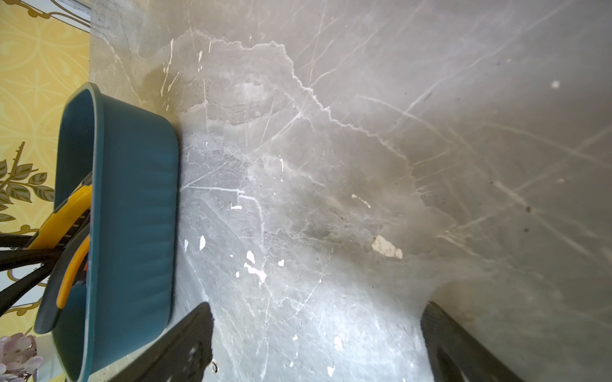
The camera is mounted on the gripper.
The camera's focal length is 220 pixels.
Before grasping the dark teal storage box @ [118, 139], what lateral and vertical alignment move is needed (inches)?
Answer: left by 6.5 inches, then up by 1.7 inches
What's the distance to the dark teal storage box @ [118, 139] from the camera position (inches)?
Answer: 7.1 inches
